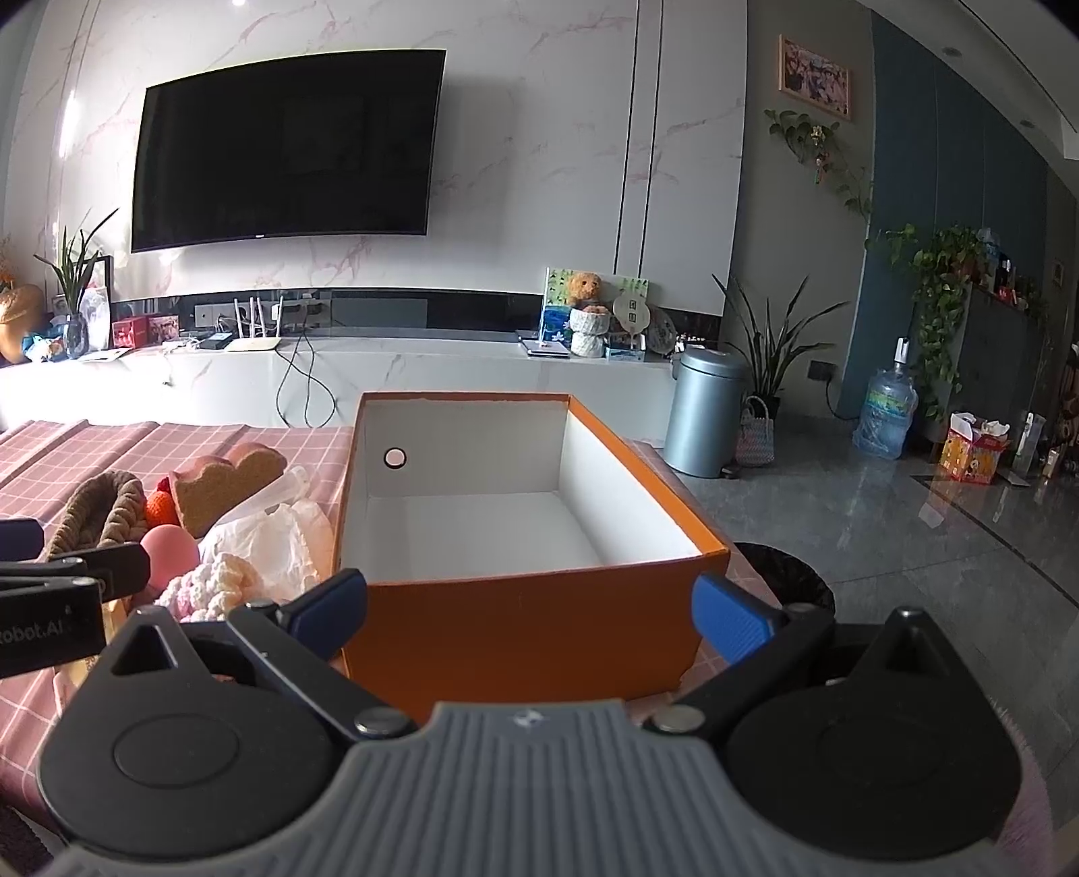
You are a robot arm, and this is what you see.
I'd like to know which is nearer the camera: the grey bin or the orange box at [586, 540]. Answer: orange box
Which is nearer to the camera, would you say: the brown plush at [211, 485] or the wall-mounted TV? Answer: brown plush
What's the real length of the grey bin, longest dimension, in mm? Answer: 416
